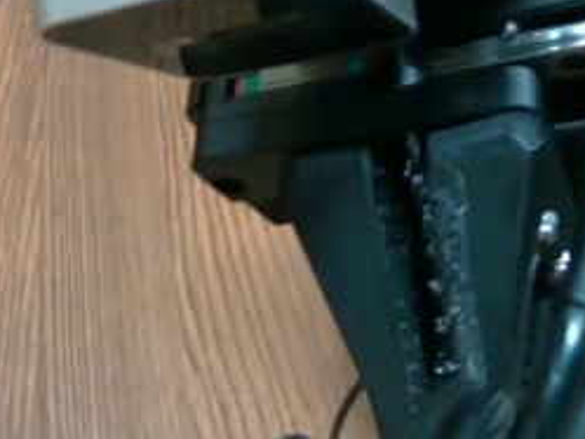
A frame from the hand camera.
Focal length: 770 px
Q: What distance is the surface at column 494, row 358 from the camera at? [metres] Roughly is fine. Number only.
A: 0.13
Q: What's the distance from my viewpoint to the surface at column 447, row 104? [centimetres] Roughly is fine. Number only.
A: 14
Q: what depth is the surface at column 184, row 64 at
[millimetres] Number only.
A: 123
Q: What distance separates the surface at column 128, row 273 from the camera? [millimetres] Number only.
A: 579
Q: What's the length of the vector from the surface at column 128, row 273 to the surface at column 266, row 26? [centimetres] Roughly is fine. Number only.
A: 49
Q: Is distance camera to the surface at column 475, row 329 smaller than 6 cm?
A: No.
